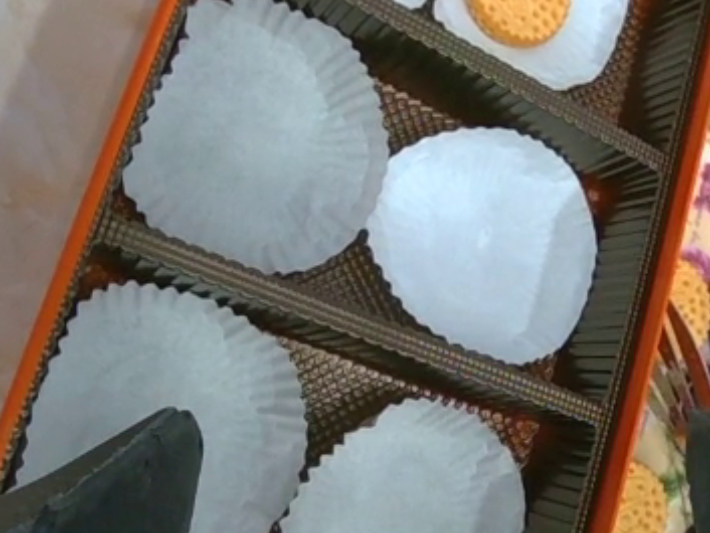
Which one is less deep in the scene, the spot at (550, 451) or the orange box located at (87, 238)? Use a full sentence. The spot at (550, 451) and the orange box located at (87, 238) differ in depth, and the closer of them is the orange box located at (87, 238).
If I'm looking through this camera, how far away is the spot at (479, 453)? A rough figure will do. Use a full sentence. Measured from the camera, the spot at (479, 453) is 328 millimetres away.
Please report the distance between the lens and the spot at (314, 369). A rough figure will do. Use a full sentence. The camera is separated from the spot at (314, 369) by 317 millimetres.
Distance from the spot at (550, 451) to the orange box located at (87, 238)? A rough figure will do. Use a full sentence. The 3D distance between the orange box located at (87, 238) and the spot at (550, 451) comes to 190 millimetres.
Give the depth of the spot at (129, 361) relative to the camera. A rough figure will do. Use a full sentence. The camera sees the spot at (129, 361) at a depth of 292 millimetres.
Distance of the spot at (83, 361) from the lens? A rough figure will do. Tell me briefly. The spot at (83, 361) sits 283 millimetres from the camera.
